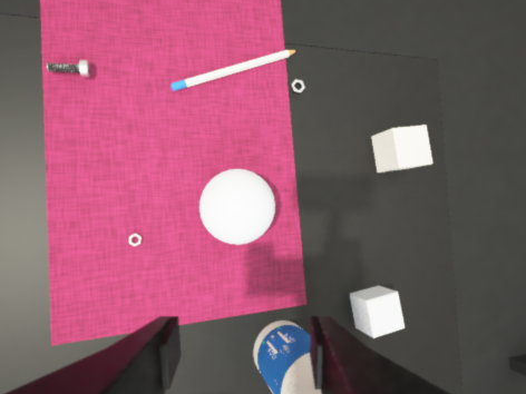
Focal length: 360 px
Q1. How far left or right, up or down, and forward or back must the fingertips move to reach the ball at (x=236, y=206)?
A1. 1.8 cm to the left; 0.1 cm up; 16.2 cm forward

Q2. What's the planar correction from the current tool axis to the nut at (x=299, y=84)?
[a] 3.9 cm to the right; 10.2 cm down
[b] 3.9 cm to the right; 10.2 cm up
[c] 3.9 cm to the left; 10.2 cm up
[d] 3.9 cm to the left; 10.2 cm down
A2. [b]

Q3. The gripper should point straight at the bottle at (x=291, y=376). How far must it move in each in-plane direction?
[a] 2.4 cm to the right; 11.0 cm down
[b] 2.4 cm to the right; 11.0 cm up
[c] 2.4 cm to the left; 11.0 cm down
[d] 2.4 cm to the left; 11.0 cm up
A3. [a]

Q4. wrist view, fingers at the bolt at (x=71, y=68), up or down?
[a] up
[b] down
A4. [a]

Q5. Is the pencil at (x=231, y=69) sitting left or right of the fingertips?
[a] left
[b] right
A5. [a]

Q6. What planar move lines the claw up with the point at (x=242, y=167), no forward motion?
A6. 1.9 cm to the left; 1.9 cm up

